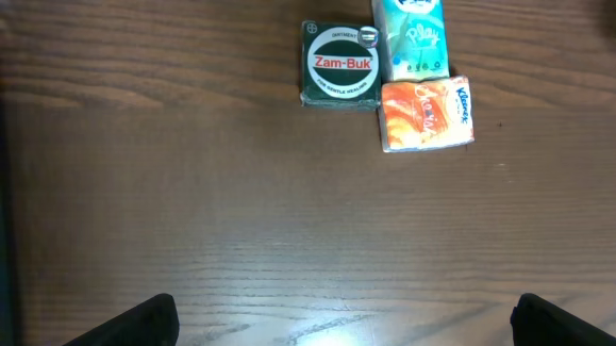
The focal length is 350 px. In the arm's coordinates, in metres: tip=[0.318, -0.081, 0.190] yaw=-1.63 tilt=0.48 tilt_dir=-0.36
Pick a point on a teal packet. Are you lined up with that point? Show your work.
Teal packet: pixel (408, 19)
Where the gripper would land: (305, 231)
Gap right in the picture ~ 0.075 m
Gap up in the picture ~ 0.168 m
Picture right, in the arm's axes = (cos(yaw), sin(yaw)) = (cos(-1.63), sin(-1.63)) = (-0.059, -0.998)
Picture up, in the arm's axes = (-sin(yaw), cos(yaw)) = (0.998, -0.059)
Move = gap right * picture right + gap up * picture up = 0.075 * (-0.059, -0.998) + 0.168 * (0.998, -0.059) = (0.163, -0.085) m
New position = tip + move = (0.318, -0.081) + (0.163, -0.085) = (0.481, -0.166) m
Length of the move = sqrt(0.163**2 + (-0.085)**2) = 0.184 m
Lined up (within 0.02 m)? 0.184 >= 0.02, so no
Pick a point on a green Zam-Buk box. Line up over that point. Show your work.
Green Zam-Buk box: pixel (342, 69)
Where the gripper would land: (305, 231)
Gap right in the picture ~ 0.025 m
Gap up in the picture ~ 0.130 m
Picture right, in the arm's axes = (cos(yaw), sin(yaw)) = (cos(-1.63), sin(-1.63)) = (-0.059, -0.998)
Picture up, in the arm's axes = (-sin(yaw), cos(yaw)) = (0.998, -0.059)
Move = gap right * picture right + gap up * picture up = 0.025 * (-0.059, -0.998) + 0.130 * (0.998, -0.059) = (0.128, -0.033) m
New position = tip + move = (0.318, -0.081) + (0.128, -0.033) = (0.446, -0.114) m
Length of the move = sqrt(0.128**2 + (-0.033)**2) = 0.132 m
Lined up before the move (within 0.02 m)? 0.132 >= 0.02, so no
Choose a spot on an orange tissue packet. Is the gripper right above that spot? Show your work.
Orange tissue packet: pixel (427, 108)
Where the gripper would land: (305, 231)
Gap right in the picture ~ 0.092 m
Gap up in the picture ~ 0.101 m
Picture right, in the arm's axes = (cos(yaw), sin(yaw)) = (cos(-1.63), sin(-1.63)) = (-0.059, -0.998)
Picture up, in the arm's axes = (-sin(yaw), cos(yaw)) = (0.998, -0.059)
Move = gap right * picture right + gap up * picture up = 0.092 * (-0.059, -0.998) + 0.101 * (0.998, -0.059) = (0.095, -0.098) m
New position = tip + move = (0.318, -0.081) + (0.095, -0.098) = (0.413, -0.179) m
Length of the move = sqrt(0.095**2 + (-0.098)**2) = 0.136 m
Lined up (within 0.02 m)? 0.136 >= 0.02, so no
